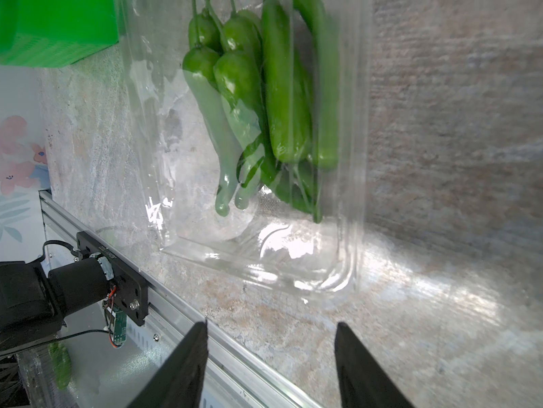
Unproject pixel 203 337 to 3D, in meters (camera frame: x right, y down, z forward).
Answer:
(-0.026, 0.048, 0.088)

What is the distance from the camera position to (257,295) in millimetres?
205

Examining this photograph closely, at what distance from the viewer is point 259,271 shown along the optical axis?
19.8 centimetres

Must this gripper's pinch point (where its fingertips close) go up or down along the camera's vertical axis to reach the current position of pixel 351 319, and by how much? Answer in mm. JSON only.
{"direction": "down", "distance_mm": 25}

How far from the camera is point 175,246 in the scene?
25.9cm

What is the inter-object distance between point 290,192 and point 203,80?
7.5 cm

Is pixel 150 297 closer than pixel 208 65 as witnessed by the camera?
No

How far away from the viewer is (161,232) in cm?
27.1

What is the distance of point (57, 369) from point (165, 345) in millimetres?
512

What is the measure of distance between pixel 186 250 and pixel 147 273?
0.099 m

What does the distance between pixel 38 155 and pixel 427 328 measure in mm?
699

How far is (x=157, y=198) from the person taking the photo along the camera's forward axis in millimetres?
263

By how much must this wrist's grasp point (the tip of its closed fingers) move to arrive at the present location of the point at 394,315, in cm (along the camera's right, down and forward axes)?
(7.6, 1.5, 4.8)

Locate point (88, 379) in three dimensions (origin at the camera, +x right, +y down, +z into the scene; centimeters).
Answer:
(-42.6, 38.1, 53.8)

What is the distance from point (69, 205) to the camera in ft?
1.375

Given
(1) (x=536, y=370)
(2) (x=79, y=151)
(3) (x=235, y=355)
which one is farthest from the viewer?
(2) (x=79, y=151)

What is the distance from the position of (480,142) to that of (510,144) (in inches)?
0.43

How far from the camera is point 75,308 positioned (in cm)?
31.2

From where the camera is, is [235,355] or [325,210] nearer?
[325,210]

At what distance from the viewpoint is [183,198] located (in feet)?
0.779

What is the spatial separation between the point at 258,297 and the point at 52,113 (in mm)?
457

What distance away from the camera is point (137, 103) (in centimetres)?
25.2

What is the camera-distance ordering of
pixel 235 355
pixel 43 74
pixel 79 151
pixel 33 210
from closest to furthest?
pixel 235 355 < pixel 79 151 < pixel 43 74 < pixel 33 210

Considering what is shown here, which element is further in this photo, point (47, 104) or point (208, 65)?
point (47, 104)

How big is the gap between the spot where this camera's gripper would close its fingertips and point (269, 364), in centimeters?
14.5

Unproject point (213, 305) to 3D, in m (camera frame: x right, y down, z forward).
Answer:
(-0.061, 0.100, 0.241)

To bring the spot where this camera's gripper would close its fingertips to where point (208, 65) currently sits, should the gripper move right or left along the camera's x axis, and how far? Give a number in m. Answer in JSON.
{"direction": "left", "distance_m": 0.035}
